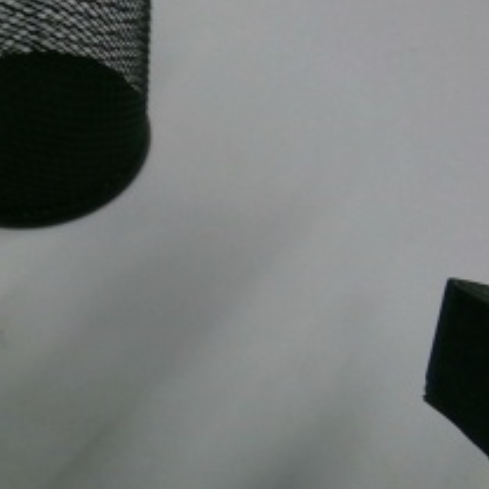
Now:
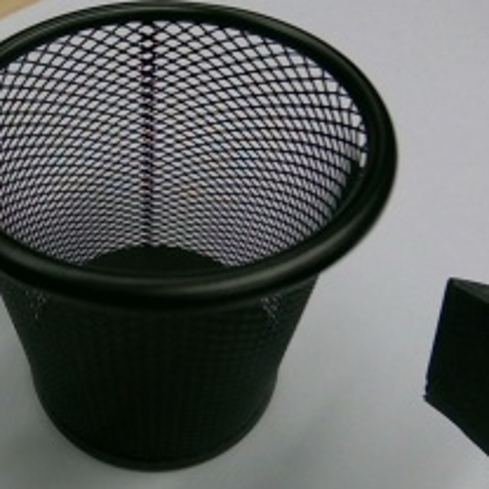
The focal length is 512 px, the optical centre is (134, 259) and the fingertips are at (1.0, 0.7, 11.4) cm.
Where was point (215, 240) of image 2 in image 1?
[100, 43]
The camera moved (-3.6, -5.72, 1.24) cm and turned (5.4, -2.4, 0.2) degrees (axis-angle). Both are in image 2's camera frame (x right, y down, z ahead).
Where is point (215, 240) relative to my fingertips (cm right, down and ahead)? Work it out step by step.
Match in image 1: (100, 43)
Lens distortion: small
Corrected for the turn = (100, 43) rotated by (-5.4, 2.4, -0.2) degrees = (122, 98)
Shift in y = 98 − 240 = -142 px
Pixels from centre = 98 − 259 = -161 px
Depth = (focal length × move down − pixels from centre × move ahead) ÷ shift = (512 × (-5.72) − (-161) × 1.24) ÷ (-142) = (-2928.64 − (-199.64)) ÷ (-142) = -2729 ÷ (-142) = 19.2 cm
Right of the camera = (x − centre x) × depth ÷ focal length = (215 − 134) × 19.2 ÷ 512 = 3.0 cm
Down from the camera = (y − centre y) × depth ÷ focal length = (240 − 259) × 19.2 ÷ 512 = -0.7 cm
From the fingertips = (right, down, depth) − fingertips = (3.0, -0.7, 19.2) − (1.0, 0.7, 11.4) = (2.0, -1.4, 7.8) cm
Between the fingers? no
